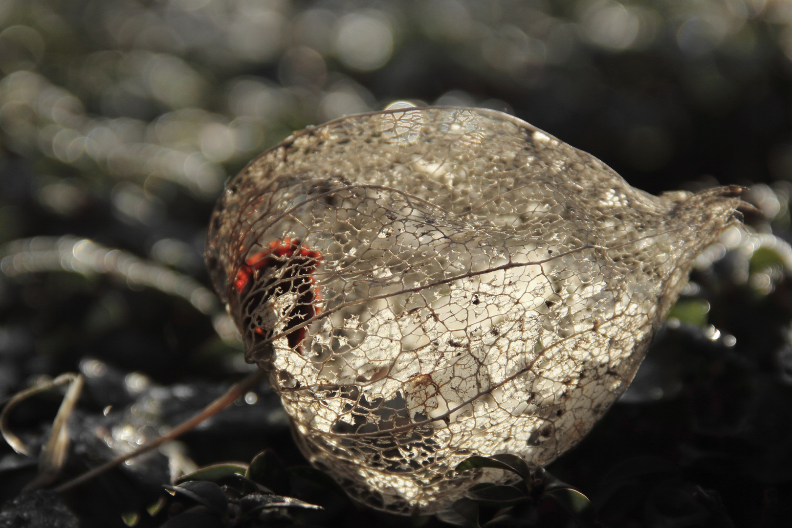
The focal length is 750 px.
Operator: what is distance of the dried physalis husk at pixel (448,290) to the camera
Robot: 6.8 centimetres
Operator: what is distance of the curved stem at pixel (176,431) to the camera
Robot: 7.9 centimetres
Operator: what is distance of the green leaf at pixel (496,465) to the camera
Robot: 6.7 centimetres
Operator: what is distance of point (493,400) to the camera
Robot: 6.7 centimetres
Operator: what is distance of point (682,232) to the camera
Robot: 7.0 centimetres
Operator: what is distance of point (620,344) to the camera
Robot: 6.9 centimetres
